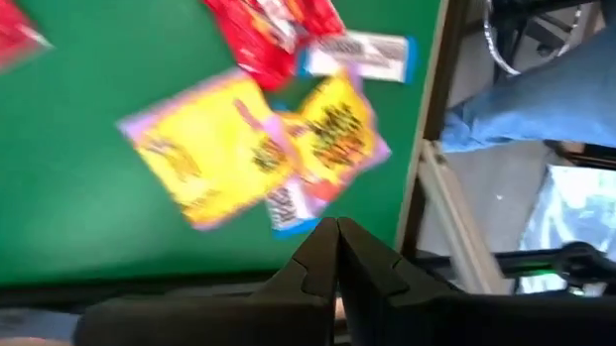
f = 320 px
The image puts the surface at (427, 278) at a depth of 65 millimetres.
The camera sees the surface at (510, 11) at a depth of 1069 millimetres.
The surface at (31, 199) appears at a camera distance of 181 millimetres.
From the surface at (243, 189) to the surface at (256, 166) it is 18 millimetres.
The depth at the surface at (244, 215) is 226 millimetres.
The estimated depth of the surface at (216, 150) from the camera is 204 millimetres.
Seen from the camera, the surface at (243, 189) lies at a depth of 214 millimetres.
